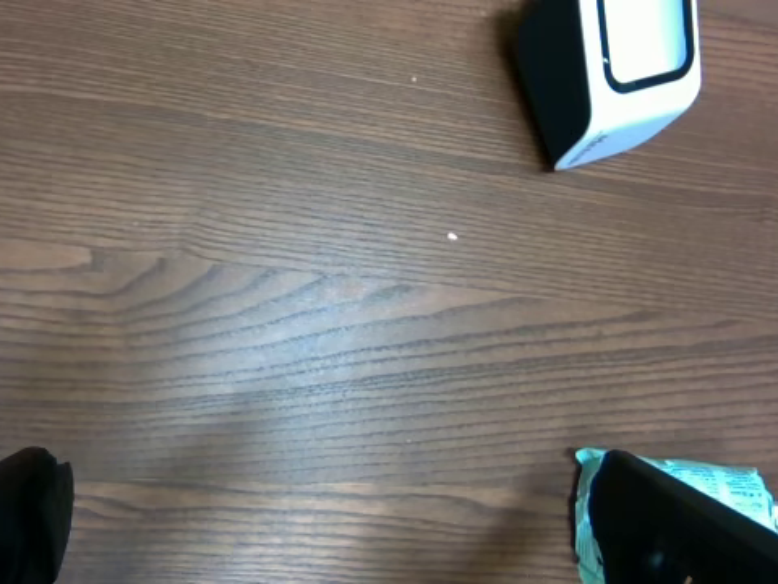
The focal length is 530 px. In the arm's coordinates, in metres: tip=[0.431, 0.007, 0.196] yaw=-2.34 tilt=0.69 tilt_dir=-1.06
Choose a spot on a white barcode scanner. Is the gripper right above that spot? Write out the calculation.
White barcode scanner: pixel (608, 51)
Going straight down, the gripper lands at: (225, 424)
Error right in the picture ≈ 0.206 m
Error up in the picture ≈ 0.214 m
Picture right, in the arm's axes = (cos(yaw), sin(yaw)) = (cos(-2.34), sin(-2.34)) = (-0.696, -0.718)
Picture up, in the arm's axes = (-sin(yaw), cos(yaw)) = (0.718, -0.696)
Move = error right × picture right + error up × picture up = 0.206 × (-0.696, -0.718) + 0.214 × (0.718, -0.696) = (0.010, -0.297) m
Target = tip + move = (0.431, 0.007) + (0.010, -0.297) = (0.441, -0.290) m
Distance to move = √(0.010² + (-0.297)²) = 0.297 m
Lined up (within 0.02 m)? 0.297 ≥ 0.02, so no
